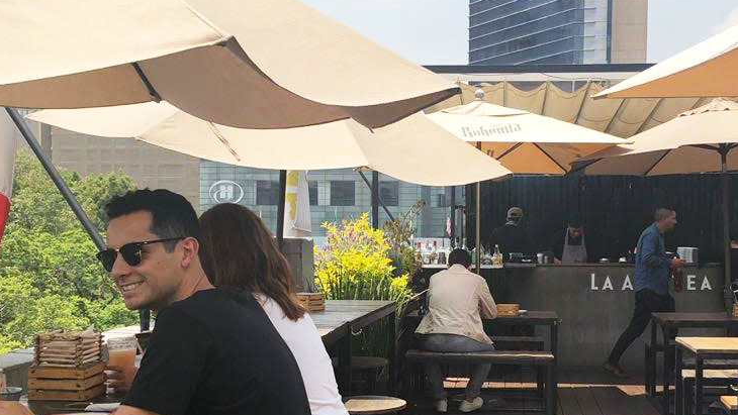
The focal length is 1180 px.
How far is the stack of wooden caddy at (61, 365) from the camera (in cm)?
325.6
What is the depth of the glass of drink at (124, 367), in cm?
341.8
